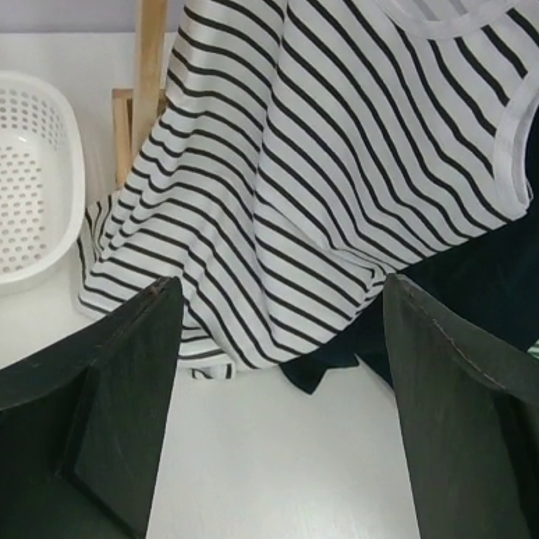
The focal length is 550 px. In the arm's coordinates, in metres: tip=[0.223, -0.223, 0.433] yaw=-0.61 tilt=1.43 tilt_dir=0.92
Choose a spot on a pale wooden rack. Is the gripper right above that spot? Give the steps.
Pale wooden rack: at (139, 103)
Spot straight below the gripper: (167, 472)
Gap right in the picture ≈ -0.065 m
Gap up in the picture ≈ 0.259 m
Picture right, in the arm's axes = (cos(yaw), sin(yaw)) = (cos(-0.61), sin(-0.61)) = (0.820, -0.573)
Picture up, in the arm's axes = (-sin(yaw), cos(yaw)) = (0.573, 0.820)
Move = gap right × picture right + gap up × picture up = -0.065 × (0.820, -0.573) + 0.259 × (0.573, 0.820) = (0.095, 0.250) m
New position = tip + move = (0.223, -0.223) + (0.095, 0.250) = (0.318, 0.027) m
Length of the move = √(0.095² + 0.250²) = 0.267 m
Lined up (within 0.02 m)? 0.267 ≥ 0.02, so no
